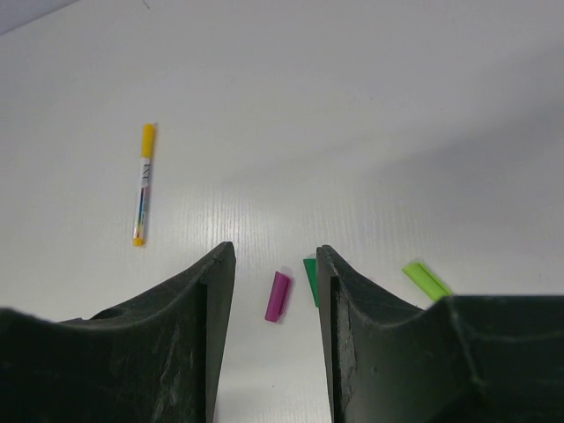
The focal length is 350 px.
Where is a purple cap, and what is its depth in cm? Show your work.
Position in the image: (280, 285)
Endpoints: (272, 321), (283, 275)
Span in the image = √((283 - 272)² + (321 - 275)²) = 47 px
True span ≈ 3.9 cm
Depth = focal length · true span / span in the image = 350 · 3.9 / 47 = 29.0 cm
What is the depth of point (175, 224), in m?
0.359
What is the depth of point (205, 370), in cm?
9.8
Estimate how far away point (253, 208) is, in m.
0.331
